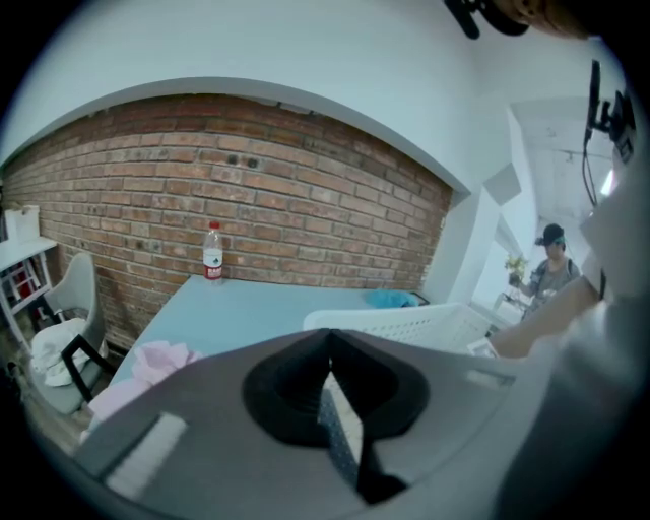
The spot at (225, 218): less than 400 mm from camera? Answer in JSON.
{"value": false}

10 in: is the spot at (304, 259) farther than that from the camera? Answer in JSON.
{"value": true}

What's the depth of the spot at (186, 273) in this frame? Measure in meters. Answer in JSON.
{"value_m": 0.484}

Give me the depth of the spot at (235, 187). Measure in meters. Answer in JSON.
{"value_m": 0.460}

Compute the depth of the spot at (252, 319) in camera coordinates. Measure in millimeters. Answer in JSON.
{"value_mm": 398}

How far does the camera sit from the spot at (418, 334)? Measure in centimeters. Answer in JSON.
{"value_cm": 25.0}

